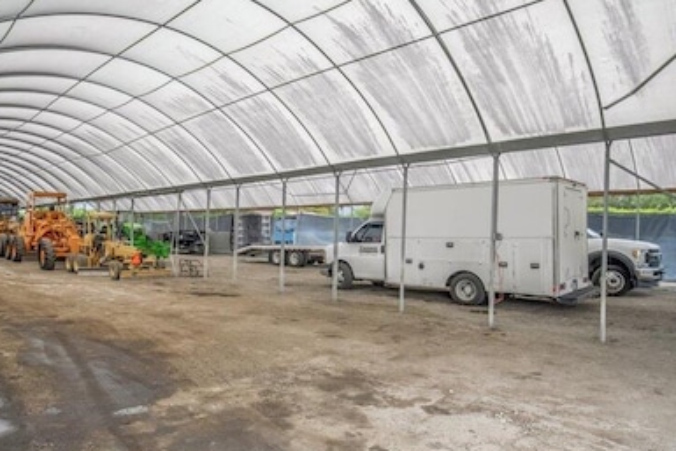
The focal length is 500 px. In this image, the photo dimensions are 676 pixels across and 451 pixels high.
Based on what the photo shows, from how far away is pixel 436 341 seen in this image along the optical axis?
816cm

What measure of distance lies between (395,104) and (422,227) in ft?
10.5

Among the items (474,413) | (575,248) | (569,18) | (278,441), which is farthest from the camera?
(575,248)

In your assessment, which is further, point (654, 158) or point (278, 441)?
point (654, 158)

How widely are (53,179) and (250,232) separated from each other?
40.1 ft

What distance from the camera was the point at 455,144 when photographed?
10.6 meters

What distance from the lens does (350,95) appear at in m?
11.1

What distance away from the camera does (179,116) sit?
48.8 ft

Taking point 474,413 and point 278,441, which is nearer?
point 278,441

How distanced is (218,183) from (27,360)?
34.9 feet

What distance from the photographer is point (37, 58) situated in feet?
38.8

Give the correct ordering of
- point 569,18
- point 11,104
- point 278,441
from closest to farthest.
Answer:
point 278,441
point 569,18
point 11,104

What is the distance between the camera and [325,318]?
32.2ft

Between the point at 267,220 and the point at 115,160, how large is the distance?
11.6 meters

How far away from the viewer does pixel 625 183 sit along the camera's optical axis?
13523 millimetres

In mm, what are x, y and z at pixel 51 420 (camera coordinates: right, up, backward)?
(-2543, -1731, -4144)

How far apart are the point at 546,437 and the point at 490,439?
0.49 metres

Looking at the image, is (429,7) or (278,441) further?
(429,7)

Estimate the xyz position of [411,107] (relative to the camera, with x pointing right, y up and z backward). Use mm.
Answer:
(1429, 2397, -10609)

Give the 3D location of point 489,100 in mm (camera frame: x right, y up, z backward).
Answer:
(2629, 2234, -9532)

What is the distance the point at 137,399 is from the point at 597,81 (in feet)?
25.9

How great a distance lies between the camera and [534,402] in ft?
17.6

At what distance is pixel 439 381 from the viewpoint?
19.5ft
